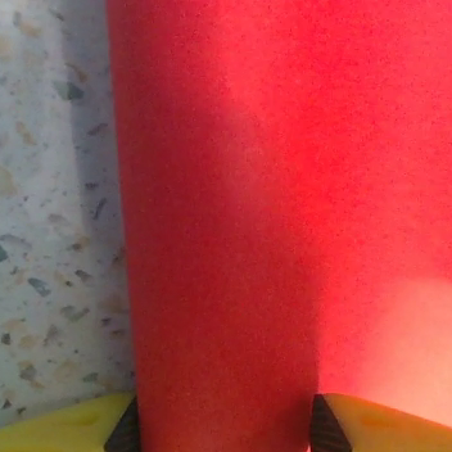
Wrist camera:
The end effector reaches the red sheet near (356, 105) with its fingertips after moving 2.1cm to the right, 5.4cm up and 1.7cm forward.
